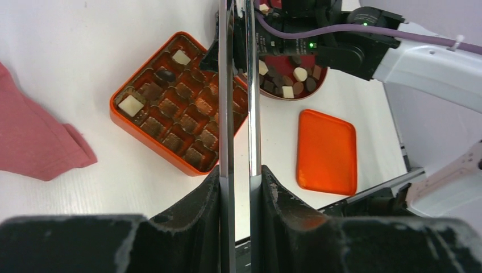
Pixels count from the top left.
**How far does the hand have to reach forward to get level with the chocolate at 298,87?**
36.2 centimetres

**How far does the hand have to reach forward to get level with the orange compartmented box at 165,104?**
21.6 centimetres

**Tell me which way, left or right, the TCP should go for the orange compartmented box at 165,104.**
Left

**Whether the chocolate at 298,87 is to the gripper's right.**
Yes

